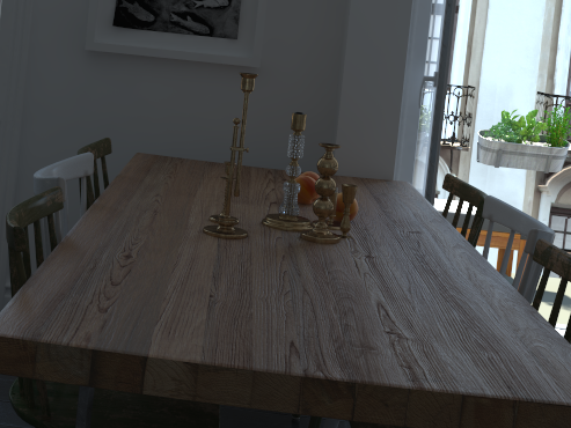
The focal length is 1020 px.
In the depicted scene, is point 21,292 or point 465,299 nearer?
point 21,292

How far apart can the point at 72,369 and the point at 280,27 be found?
8.23 ft

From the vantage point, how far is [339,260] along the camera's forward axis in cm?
246

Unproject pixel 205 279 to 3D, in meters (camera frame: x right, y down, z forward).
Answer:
(-0.17, 0.13, 2.14)

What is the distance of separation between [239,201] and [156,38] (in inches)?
44.4

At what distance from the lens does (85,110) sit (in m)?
3.96

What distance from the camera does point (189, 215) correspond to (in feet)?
9.08

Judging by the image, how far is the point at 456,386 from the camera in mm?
1691

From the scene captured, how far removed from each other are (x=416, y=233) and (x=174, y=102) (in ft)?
4.65

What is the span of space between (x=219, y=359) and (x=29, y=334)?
305 mm

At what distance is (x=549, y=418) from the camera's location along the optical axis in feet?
5.50

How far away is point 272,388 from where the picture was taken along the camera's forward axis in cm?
166

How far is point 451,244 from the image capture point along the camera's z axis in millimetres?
2788

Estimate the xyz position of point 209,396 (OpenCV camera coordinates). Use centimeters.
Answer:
(-12, 28, 165)

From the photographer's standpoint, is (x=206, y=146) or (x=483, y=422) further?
(x=206, y=146)

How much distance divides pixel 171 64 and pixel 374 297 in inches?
79.6

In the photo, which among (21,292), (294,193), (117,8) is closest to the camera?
(21,292)

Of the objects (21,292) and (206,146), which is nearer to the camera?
(21,292)

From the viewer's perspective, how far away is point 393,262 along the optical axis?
8.25 ft

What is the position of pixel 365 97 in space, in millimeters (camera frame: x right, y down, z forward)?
(295, -430, 3794)

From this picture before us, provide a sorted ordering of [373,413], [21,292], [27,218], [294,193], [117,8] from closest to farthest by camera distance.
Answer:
1. [373,413]
2. [21,292]
3. [27,218]
4. [294,193]
5. [117,8]

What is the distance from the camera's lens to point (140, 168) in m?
3.44

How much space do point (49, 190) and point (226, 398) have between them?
0.86m
